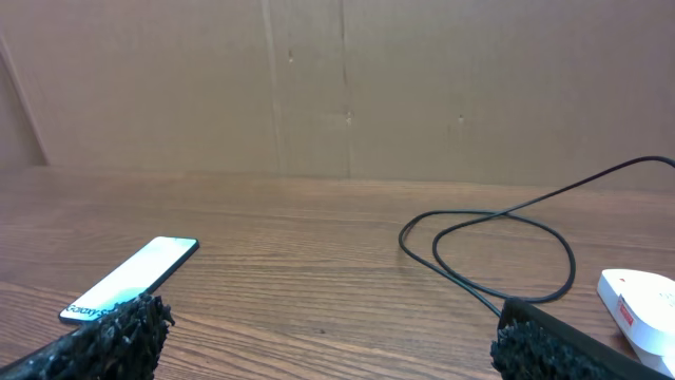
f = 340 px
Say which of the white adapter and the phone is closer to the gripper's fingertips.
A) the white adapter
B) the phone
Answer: A
